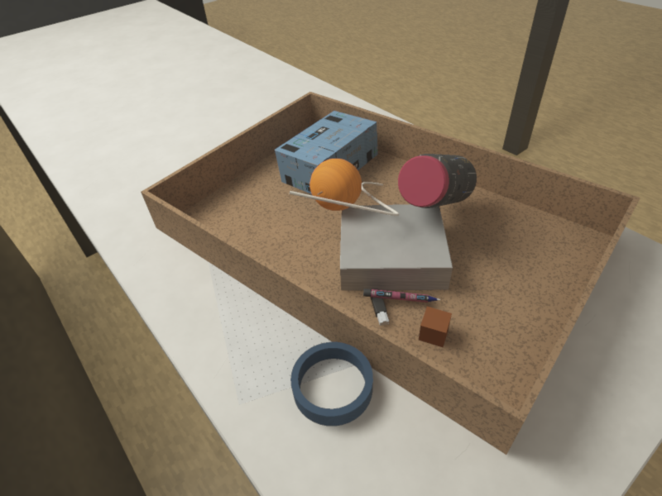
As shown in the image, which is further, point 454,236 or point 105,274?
point 105,274

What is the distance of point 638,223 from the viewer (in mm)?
2042

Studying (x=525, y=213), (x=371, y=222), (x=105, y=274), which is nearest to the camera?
(x=371, y=222)

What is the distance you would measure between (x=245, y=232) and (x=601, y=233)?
0.543m

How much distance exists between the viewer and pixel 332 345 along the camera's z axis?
1.784 ft

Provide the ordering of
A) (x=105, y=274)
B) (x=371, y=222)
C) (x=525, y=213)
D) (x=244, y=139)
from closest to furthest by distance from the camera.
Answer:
(x=371, y=222) → (x=525, y=213) → (x=244, y=139) → (x=105, y=274)

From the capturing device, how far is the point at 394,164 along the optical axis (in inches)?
33.15

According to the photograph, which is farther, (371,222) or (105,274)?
(105,274)

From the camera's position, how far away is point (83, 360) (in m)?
1.683

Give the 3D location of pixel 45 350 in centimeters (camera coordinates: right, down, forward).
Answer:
(-72.8, 26.2, 116.5)

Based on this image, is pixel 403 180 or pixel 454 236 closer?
pixel 403 180

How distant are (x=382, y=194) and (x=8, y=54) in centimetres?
129.2

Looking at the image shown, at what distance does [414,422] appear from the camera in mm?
496

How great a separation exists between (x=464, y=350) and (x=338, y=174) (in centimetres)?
28.4

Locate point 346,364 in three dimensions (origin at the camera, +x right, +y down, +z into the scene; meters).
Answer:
(0.018, 0.140, 0.552)

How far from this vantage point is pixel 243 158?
836 millimetres

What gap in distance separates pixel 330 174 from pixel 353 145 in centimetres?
17.3

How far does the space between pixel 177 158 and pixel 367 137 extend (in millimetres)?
380

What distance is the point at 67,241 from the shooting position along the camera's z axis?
7.092 ft

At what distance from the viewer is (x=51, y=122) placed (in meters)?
1.039

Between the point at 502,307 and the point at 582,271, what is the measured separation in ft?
0.450

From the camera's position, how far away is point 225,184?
2.709 feet

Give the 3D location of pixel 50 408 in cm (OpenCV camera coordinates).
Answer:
(-54.2, 31.1, 88.6)
